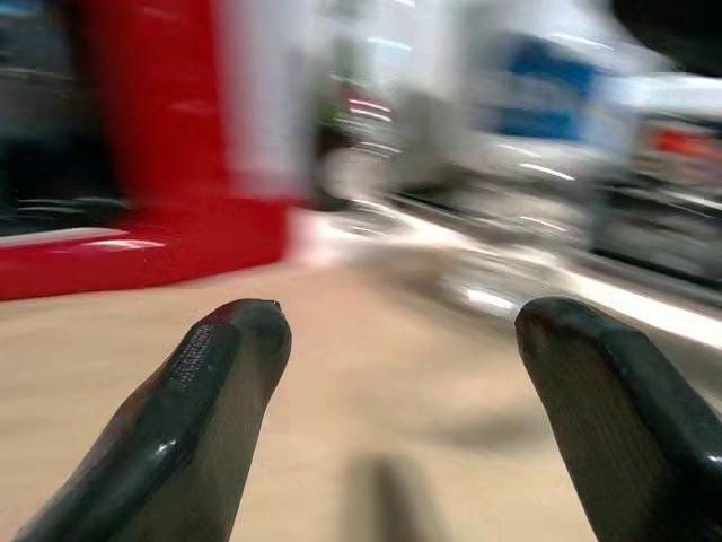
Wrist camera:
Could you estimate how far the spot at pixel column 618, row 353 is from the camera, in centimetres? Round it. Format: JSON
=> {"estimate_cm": 7}
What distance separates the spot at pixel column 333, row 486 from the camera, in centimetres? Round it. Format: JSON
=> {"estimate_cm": 14}
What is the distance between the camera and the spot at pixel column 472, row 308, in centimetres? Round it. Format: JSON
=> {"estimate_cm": 27}
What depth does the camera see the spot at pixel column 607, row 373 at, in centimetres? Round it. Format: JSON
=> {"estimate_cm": 7}
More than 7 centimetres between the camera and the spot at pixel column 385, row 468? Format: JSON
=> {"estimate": true}
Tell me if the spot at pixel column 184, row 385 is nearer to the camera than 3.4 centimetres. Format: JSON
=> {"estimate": false}
